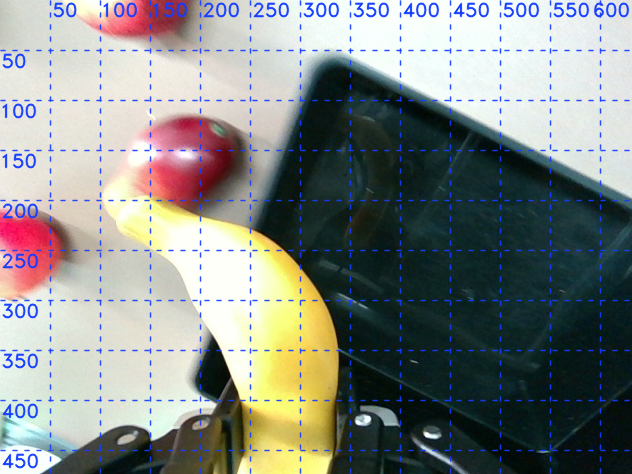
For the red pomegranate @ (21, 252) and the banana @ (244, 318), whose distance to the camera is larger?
The red pomegranate
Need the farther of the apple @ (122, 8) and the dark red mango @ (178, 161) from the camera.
The dark red mango
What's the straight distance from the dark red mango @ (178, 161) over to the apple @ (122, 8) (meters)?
About 0.09m
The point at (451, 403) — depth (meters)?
About 0.36m
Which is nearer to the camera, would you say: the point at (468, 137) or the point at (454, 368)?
The point at (468, 137)
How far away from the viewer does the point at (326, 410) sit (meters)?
About 0.13m
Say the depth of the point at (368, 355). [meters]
About 0.36m
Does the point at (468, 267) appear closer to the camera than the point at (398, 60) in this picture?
No
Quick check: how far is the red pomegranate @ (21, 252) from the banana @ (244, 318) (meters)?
About 0.32m
